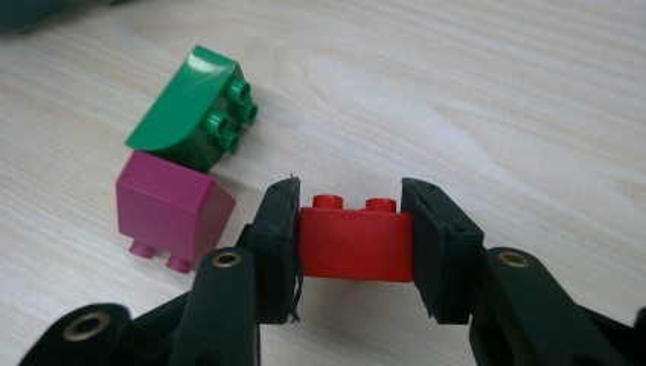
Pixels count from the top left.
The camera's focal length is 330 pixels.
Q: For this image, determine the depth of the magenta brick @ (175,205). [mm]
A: Approximately 110 mm
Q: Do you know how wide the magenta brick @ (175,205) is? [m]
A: Approximately 0.039 m
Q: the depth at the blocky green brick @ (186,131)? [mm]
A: Approximately 119 mm
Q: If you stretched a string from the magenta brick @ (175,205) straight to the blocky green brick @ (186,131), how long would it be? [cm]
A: Approximately 2.7 cm
